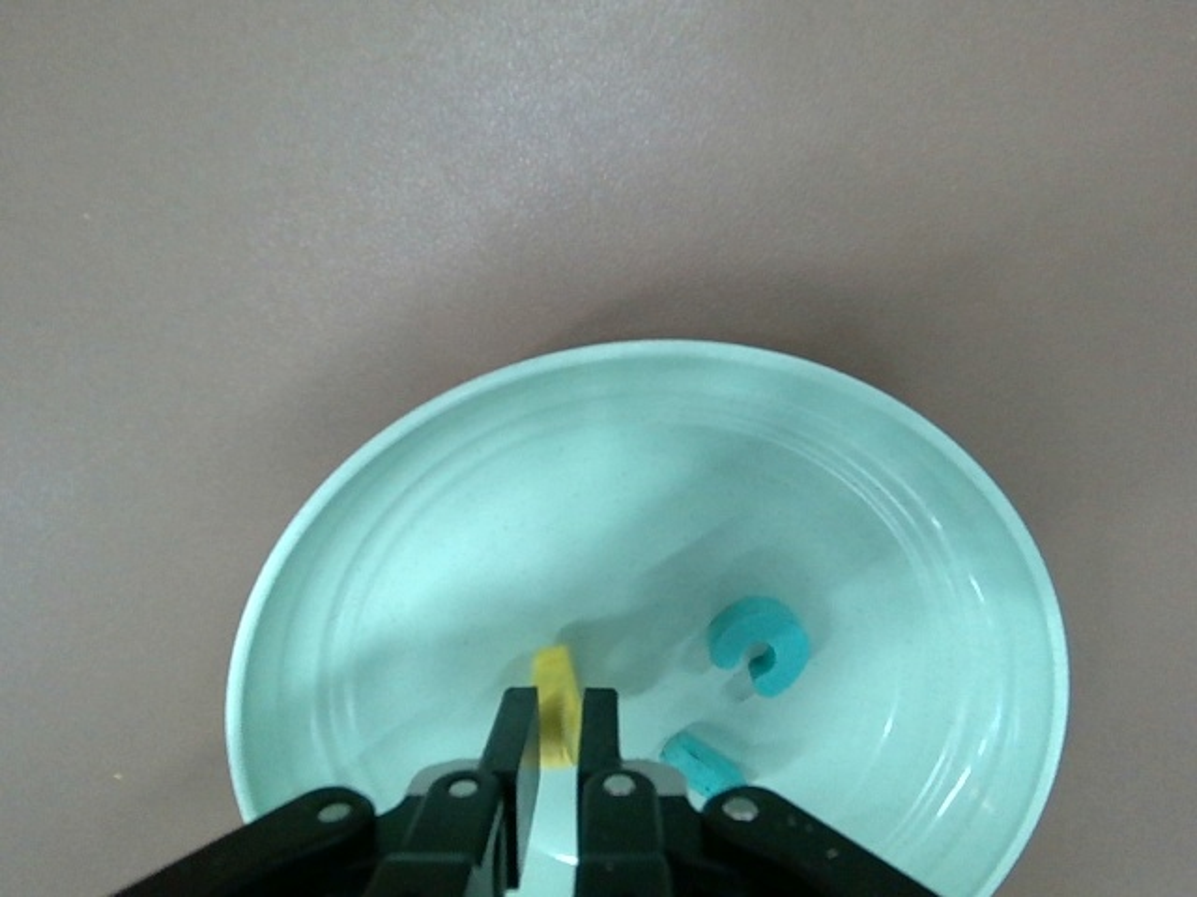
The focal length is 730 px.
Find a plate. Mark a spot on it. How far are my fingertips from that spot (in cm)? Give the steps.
Where the fingertips would meet: pixel (558, 730), depth ≈ 16.4 cm
Plate: pixel (591, 496), depth ≈ 17.5 cm
Forward = object depth − fingertip depth = 17.5 − 16.4 = 1.1 cm
Right of the fingertips ≈ 0.7 cm
Down from the fingertips ≈ -5.3 cm
Straight-line distance = √(forward² + right² + down²) = √(1.1² + 0.7² + (-5.3)²) = 5.5 cm
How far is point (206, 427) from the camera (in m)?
0.172
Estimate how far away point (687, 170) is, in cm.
16.1
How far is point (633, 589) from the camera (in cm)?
18.2
